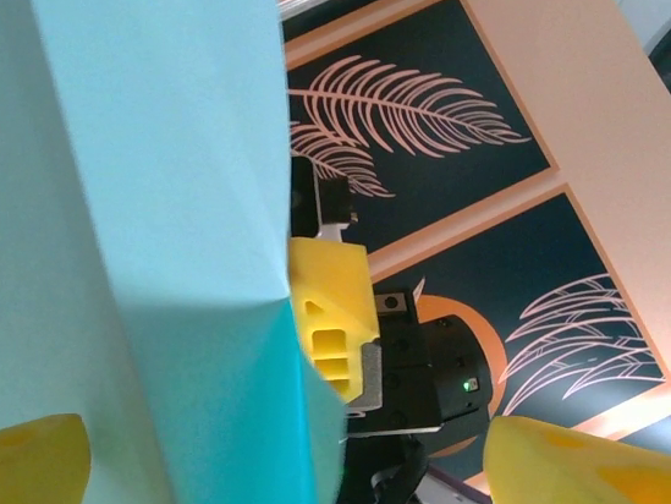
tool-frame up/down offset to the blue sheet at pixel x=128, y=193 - up 45 mm
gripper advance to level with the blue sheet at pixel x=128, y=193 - 13 mm
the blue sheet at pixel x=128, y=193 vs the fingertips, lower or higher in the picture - higher
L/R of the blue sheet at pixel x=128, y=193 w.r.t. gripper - left
